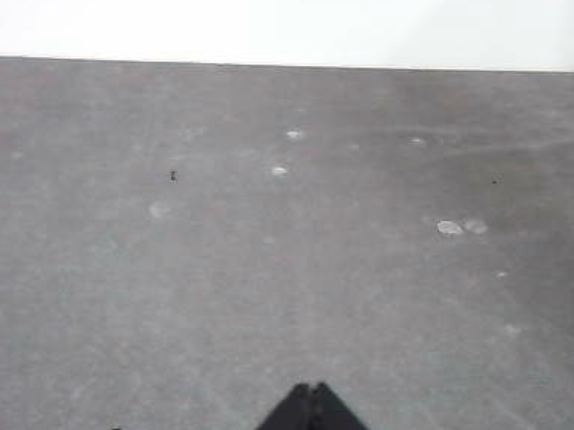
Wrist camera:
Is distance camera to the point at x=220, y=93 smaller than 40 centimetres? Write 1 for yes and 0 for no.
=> 0
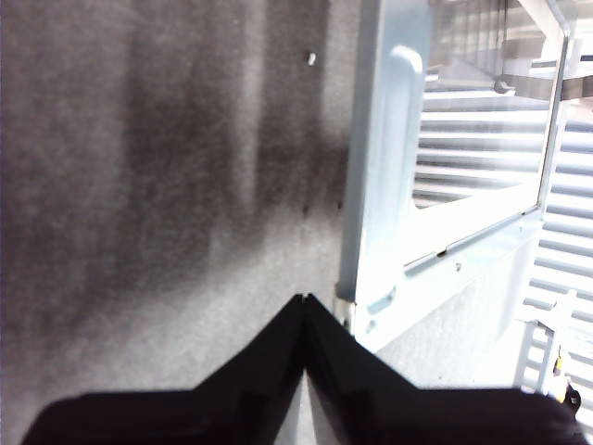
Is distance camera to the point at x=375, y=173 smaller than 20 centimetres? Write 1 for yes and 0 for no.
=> 1
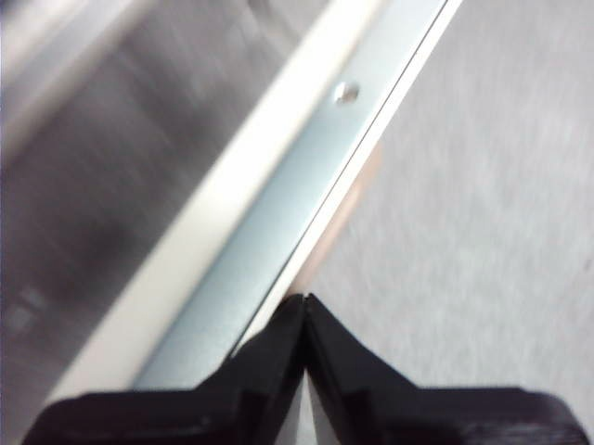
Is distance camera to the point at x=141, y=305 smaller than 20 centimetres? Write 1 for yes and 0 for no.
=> 1
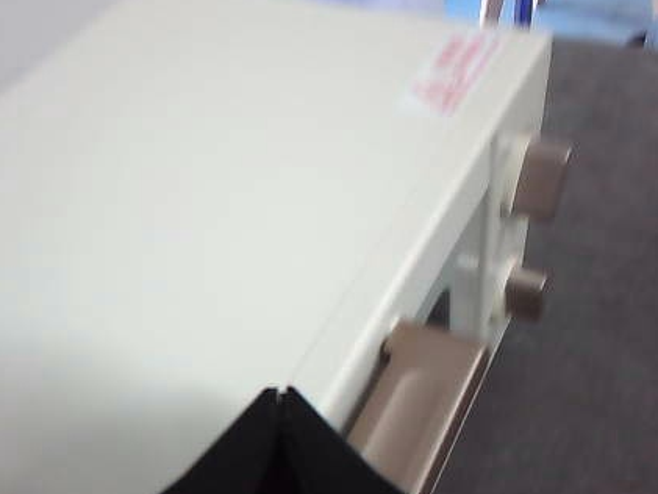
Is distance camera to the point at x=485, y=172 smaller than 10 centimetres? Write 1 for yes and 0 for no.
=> 0
